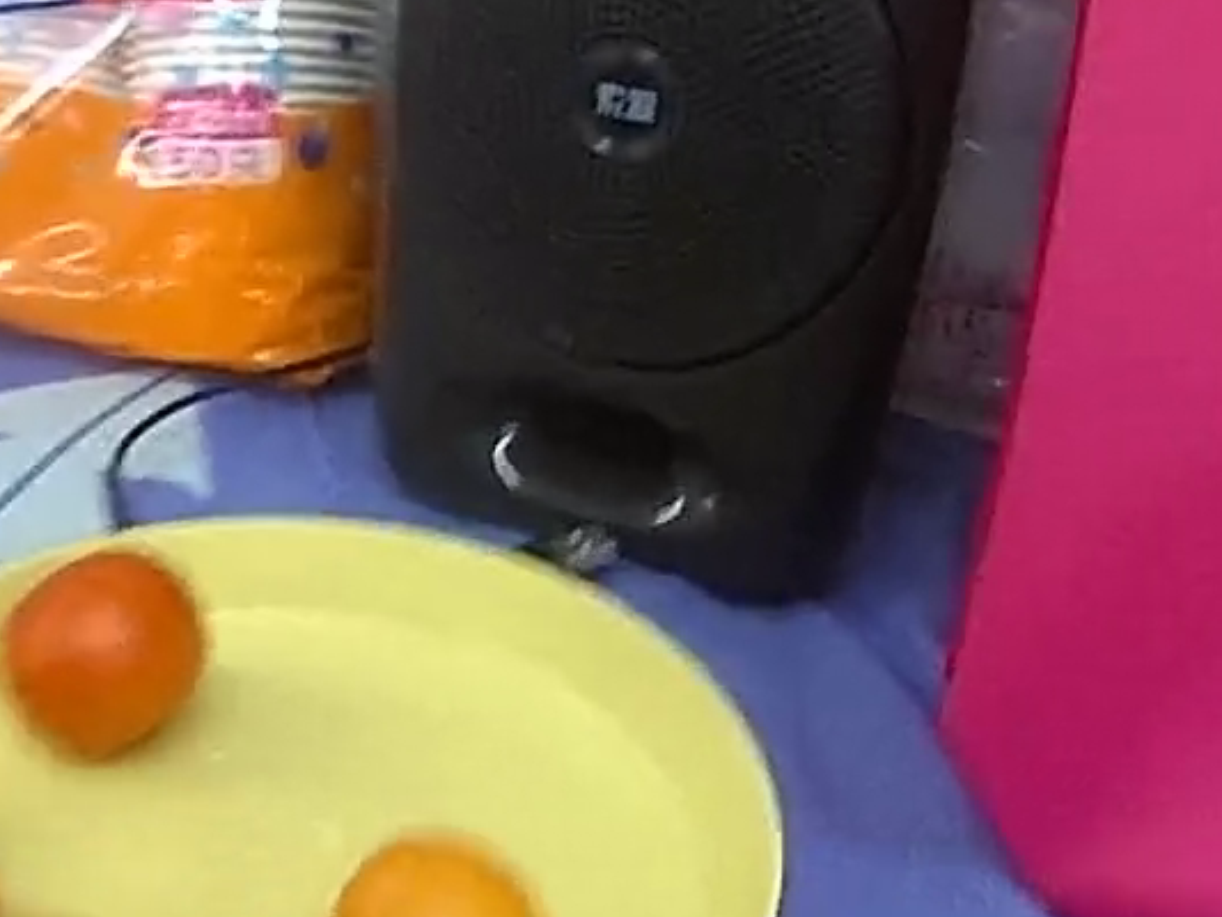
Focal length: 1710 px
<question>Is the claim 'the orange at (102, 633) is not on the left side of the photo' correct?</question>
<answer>no</answer>
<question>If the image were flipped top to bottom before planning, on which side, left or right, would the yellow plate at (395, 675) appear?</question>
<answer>left</answer>
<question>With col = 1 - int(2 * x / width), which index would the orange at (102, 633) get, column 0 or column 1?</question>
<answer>column 1</answer>
